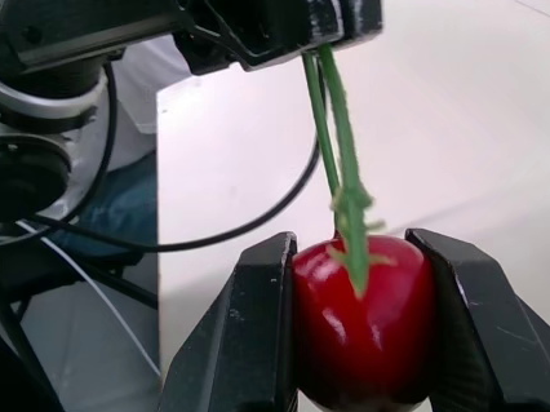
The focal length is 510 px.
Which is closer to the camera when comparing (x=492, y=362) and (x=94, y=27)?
(x=492, y=362)

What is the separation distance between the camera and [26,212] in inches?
11.48

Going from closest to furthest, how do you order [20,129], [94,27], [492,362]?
[492,362] < [94,27] < [20,129]

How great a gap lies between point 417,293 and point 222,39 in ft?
0.168

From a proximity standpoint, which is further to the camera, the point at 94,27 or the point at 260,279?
the point at 94,27

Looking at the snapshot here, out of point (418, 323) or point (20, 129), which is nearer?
point (418, 323)

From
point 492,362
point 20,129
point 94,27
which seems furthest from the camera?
point 20,129

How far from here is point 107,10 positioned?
0.127 metres

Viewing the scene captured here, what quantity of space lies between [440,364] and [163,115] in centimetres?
56.0

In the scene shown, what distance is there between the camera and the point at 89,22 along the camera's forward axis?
12.7cm

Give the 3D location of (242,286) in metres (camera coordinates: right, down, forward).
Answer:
(-0.005, 0.011, 0.073)

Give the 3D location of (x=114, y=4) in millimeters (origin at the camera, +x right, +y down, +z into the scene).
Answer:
(-40, -50, 127)

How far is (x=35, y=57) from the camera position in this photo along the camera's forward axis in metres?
0.127

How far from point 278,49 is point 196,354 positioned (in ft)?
0.140

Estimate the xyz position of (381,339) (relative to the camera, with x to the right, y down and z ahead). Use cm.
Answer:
(1.5, 1.9, 7.0)

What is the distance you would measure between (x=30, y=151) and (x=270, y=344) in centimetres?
24.7

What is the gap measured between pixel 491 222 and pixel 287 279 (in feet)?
0.839

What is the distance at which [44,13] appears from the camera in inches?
4.87

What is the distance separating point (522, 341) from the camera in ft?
0.199

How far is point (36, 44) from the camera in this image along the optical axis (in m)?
0.126

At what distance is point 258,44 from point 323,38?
0.013 meters

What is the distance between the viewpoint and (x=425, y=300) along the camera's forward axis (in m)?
0.075

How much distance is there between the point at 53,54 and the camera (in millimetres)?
128
